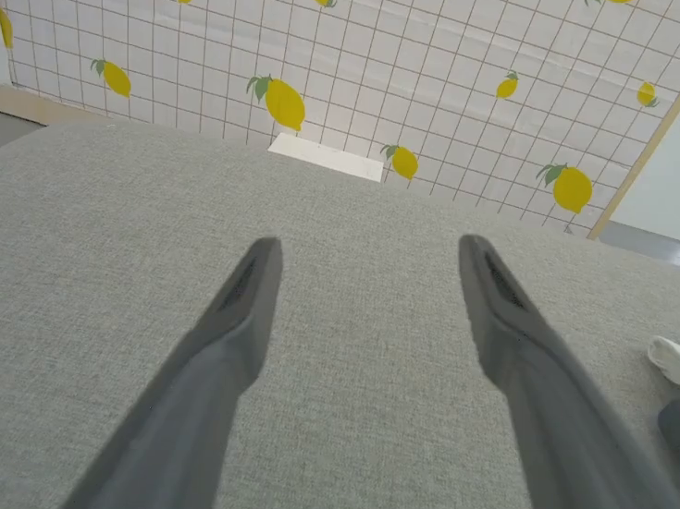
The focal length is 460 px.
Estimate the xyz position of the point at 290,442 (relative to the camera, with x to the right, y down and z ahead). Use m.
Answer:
(-0.021, 0.081, 0.201)

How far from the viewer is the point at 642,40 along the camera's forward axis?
711 millimetres

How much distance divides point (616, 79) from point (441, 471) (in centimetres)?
81.0

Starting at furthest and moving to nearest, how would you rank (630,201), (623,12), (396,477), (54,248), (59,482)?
(630,201) → (623,12) → (54,248) → (396,477) → (59,482)

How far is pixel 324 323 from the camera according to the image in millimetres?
256

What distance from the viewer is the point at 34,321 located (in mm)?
217

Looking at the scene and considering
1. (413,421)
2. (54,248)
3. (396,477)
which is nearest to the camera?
(396,477)

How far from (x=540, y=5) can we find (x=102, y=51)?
0.814m

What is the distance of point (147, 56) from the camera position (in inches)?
33.86

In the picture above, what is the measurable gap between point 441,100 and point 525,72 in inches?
5.96

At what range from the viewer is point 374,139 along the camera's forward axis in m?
0.892

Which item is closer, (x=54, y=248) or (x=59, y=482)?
(x=59, y=482)

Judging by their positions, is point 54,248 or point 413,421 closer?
point 413,421

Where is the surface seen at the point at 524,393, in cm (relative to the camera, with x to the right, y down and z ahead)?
(3.2, 2.4, 8.1)

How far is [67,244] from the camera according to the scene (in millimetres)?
259

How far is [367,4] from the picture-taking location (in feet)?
2.439

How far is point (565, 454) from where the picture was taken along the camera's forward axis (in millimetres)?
69

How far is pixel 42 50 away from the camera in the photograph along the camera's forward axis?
2.898 feet

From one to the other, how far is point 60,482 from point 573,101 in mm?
886

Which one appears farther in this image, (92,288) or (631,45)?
(631,45)

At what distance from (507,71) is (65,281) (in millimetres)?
773

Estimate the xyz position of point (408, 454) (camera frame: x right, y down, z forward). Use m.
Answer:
(0.030, 0.088, 0.207)

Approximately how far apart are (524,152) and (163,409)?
0.905 metres
